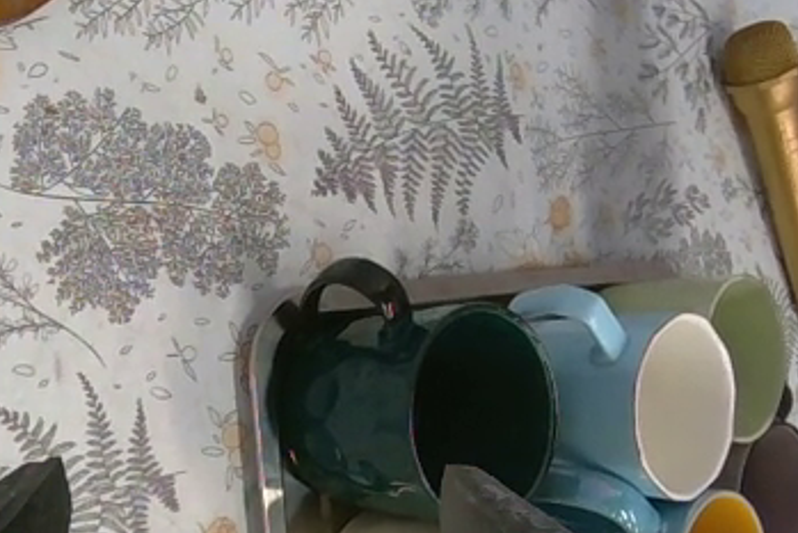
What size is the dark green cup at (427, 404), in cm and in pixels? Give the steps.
Actual size ≈ 12.2 cm
Edges: (278, 355), (551, 446)
Apparent size = √((551 - 278)² + (446 - 355)²) = 288 px
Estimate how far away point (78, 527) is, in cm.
37.6
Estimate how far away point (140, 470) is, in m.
0.39
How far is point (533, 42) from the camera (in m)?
0.55
